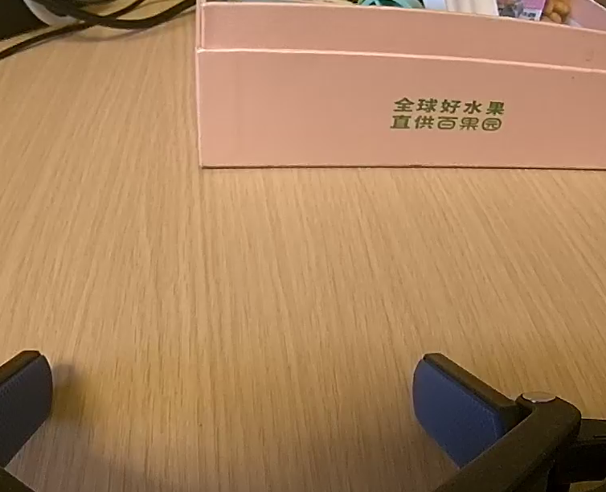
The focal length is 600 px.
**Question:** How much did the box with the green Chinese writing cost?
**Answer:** Can't tell from the photo.

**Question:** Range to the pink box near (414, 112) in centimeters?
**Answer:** It's 22.3cm away.

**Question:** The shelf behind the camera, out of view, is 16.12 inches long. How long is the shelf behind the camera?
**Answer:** 16.12 inches

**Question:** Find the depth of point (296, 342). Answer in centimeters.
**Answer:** Point (296, 342) sits about 17.4cm away.

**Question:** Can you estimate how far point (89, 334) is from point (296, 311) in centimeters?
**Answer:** About 6.3cm, straight-line.

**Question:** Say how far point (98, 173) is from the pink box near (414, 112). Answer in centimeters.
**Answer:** About 12.8cm.

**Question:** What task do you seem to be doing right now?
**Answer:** Unclear; the gripper is open and empty.

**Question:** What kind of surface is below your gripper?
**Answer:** It is a light brown tabletop with a wood grain.

